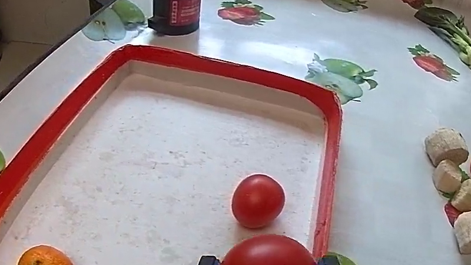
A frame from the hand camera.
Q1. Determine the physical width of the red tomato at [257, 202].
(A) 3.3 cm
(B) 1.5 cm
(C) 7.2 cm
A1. (A) 3.3 cm

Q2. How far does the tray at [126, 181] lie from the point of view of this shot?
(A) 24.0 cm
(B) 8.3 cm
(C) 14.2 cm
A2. (A) 24.0 cm

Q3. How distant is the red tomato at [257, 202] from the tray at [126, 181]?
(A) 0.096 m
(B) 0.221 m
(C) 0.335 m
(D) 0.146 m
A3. (A) 0.096 m

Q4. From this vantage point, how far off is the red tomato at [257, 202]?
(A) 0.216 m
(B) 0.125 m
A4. (A) 0.216 m

